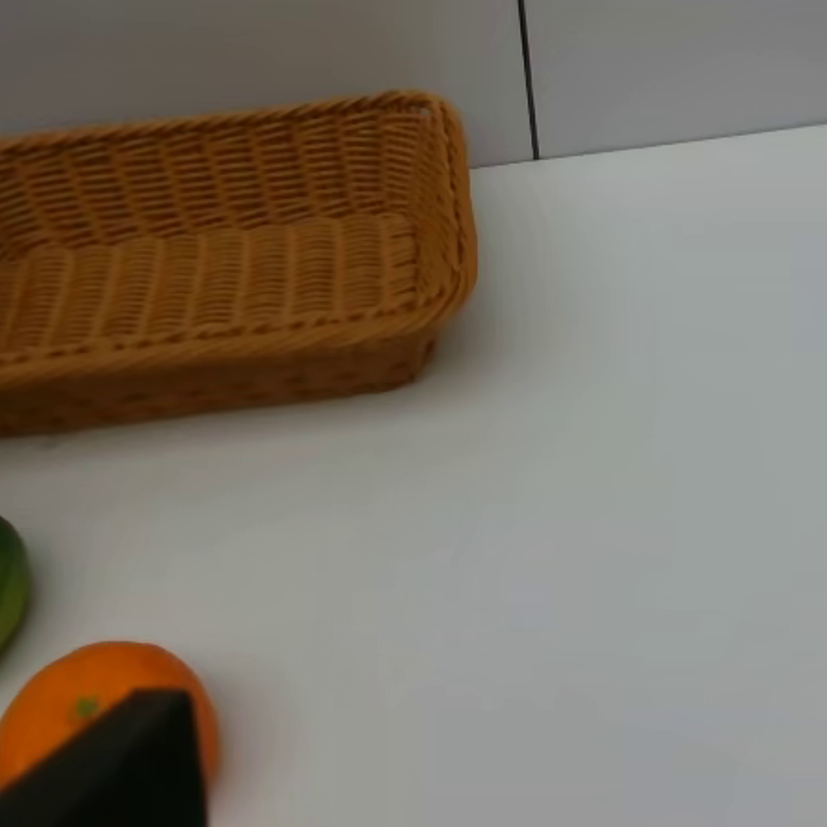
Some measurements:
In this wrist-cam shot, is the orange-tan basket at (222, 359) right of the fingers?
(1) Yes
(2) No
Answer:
(2)
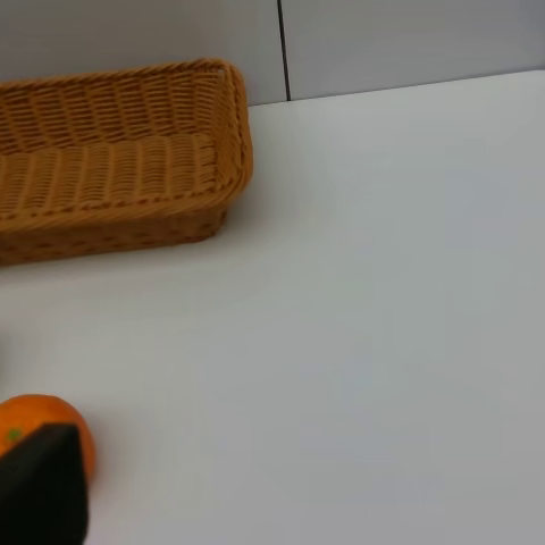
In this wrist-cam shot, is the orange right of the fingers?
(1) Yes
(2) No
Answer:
(2)
